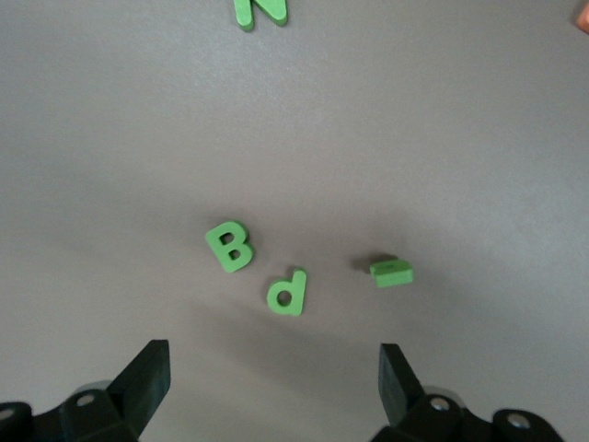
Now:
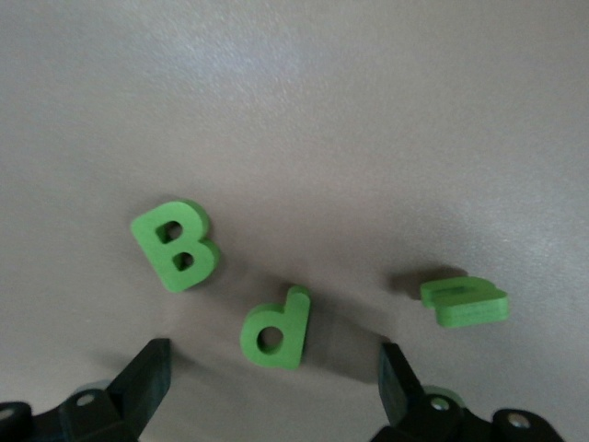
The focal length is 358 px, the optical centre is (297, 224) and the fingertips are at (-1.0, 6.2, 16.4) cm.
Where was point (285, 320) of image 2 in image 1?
[292, 287]
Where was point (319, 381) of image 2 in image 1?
[313, 322]
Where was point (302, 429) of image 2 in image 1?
[303, 352]
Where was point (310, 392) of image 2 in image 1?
[308, 329]
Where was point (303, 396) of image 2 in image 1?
[303, 332]
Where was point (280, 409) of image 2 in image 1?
[290, 340]
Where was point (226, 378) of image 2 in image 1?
[259, 322]
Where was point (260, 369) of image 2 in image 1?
[279, 316]
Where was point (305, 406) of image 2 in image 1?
[305, 338]
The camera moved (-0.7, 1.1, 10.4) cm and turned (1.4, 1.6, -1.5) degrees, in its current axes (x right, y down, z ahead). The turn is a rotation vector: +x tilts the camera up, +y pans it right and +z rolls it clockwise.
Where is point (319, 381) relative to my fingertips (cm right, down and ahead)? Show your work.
Same point in image 1: (313, 322)
Lens distortion: small
Corrected for the turn = (313, 322) rotated by (-1.4, -1.6, 1.5) degrees = (300, 332)
Shift in y = 332 - 381 = -49 px
Pixels from centre = 332 - 224 = 108 px
Depth = (focal length × move down - pixels from centre × move ahead) / shift = (358 × 1.1 - 108 × 10.4) / (-49) = (393.8 - 1123.2) / (-49) = -729.4 / (-49) = 14.9 cm
Right of the camera = (x - centre x) × depth / focal length = (319 - 297) × 14.9 / 358 = 0.9 cm
Down from the camera = (y - centre y) × depth / focal length = (381 - 224) × 14.9 / 358 = 6.5 cm
From the fingertips = (right, down, depth) - fingertips = (0.9, 6.5, 14.9) - (-1.0, 6.2, 16.4) = (1.9, 0.3, -1.5) cm
Would closing now pinch that exact spot? yes
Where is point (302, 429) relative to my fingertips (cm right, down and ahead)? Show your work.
Same point in image 1: (303, 352)
Lens distortion: small
Corrected for the turn = (303, 352) rotated by (-1.4, -1.6, 1.5) degrees = (290, 362)
Shift in y = 362 - 429 = -67 px
Pixels from centre = 362 - 224 = 138 px
Depth = (focal length × move down - pixels from centre × move ahead) / shift = (358 × 1.1 - 138 × 10.4) / (-67) = (393.8 - 1435.2) / (-67) = -1041.4 / (-67) = 15.5 cm
Right of the camera = (x - centre x) × depth / focal length = (302 - 297) × 15.5 / 358 = 0.2 cm
Down from the camera = (y - centre y) × depth / focal length = (429 - 224) × 15.5 / 358 = 8.9 cm
From the fingertips = (right, down, depth) - fingertips = (0.2, 8.9, 15.5) - (-1.0, 6.2, 16.4) = (1.2, 2.7, -0.9) cm
Would closing now pinch that exact spot? no
